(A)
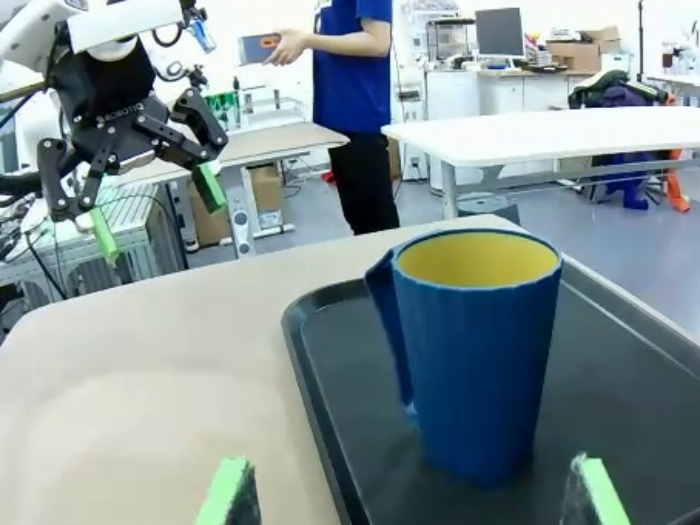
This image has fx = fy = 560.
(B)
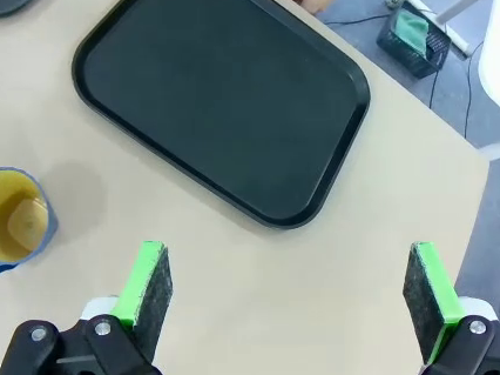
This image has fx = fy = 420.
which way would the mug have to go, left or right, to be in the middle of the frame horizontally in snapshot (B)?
right

